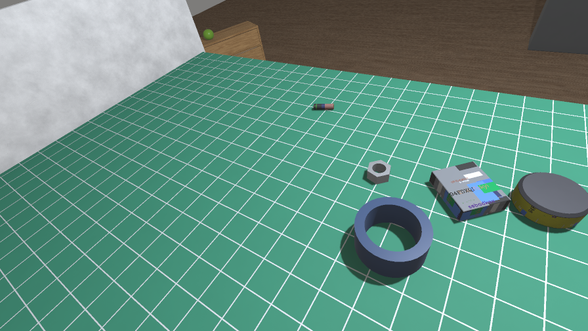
Question: Find the difference in distance from the camera, the battery at pixel (x=323, y=106) versus the can at pixel (x=550, y=199).
[1] 24.3 in
[2] 50.9 in
[3] 11.6 in
Answer: 3

Question: Which is further into the scene, the nut at pixel (x=380, y=168) or the spot at pixel (x=75, y=85)?
[1] the nut at pixel (x=380, y=168)
[2] the spot at pixel (x=75, y=85)
Answer: 2

Question: Hey, which is nearer the camera, the spot at pixel (x=359, y=238) or the spot at pixel (x=249, y=134)?
[1] the spot at pixel (x=359, y=238)
[2] the spot at pixel (x=249, y=134)
Answer: 1

Question: For my depth test, please say which of the spot at pixel (x=392, y=220) and the spot at pixel (x=52, y=167) is the farther object.
[1] the spot at pixel (x=392, y=220)
[2] the spot at pixel (x=52, y=167)
Answer: 2

Question: How far into the scene is the spot at pixel (x=266, y=253), counting from the camera?
[1] 8.8 in
[2] 66.9 in
[3] 17.4 in
[4] 34.1 in
Answer: 3

Question: Distance of the spot at pixel (x=378, y=262) from the lens?
[1] 14.6 in
[2] 2.8 in
[3] 8.4 in
[4] 4.8 in
Answer: 1

Question: Measure the battery at pixel (x=323, y=106) to the can at pixel (x=550, y=199), straight line.
[1] 37.9 in
[2] 167.1 in
[3] 18.0 in
[4] 79.6 in
Answer: 3

Question: Please compute the straight-line distance between the nut at pixel (x=380, y=168) and the spot at pixel (x=359, y=238).
[1] 12.4 in
[2] 7.2 in
Answer: 2

